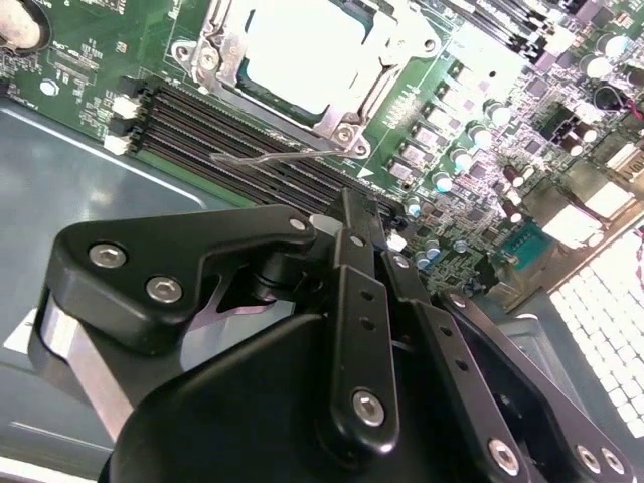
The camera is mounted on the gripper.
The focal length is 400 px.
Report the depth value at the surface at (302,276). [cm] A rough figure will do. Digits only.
11
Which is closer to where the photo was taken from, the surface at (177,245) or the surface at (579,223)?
surface at (177,245)
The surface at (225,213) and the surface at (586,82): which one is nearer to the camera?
surface at (225,213)
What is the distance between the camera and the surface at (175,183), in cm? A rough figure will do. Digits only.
21
